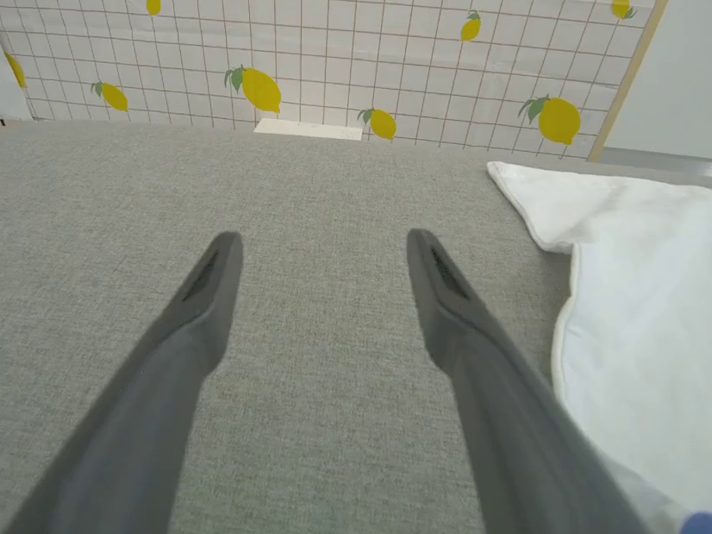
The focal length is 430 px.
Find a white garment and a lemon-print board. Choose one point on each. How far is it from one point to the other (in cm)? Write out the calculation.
White garment: pixel (708, 340), depth ≈ 19.3 cm
Lemon-print board: pixel (432, 32), depth ≈ 77.5 cm
Offset in the image plane ≈ 39.7 cm
Depth offset = 77.5 − 19.3 = 58.2 cm
Straight-line distance = √(offset in the image plane² + depth offset²) = √(39.7² + 58.2²) = 70.5 cm
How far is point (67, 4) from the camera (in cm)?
85.9
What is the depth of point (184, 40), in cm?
86.5
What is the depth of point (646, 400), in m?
0.172
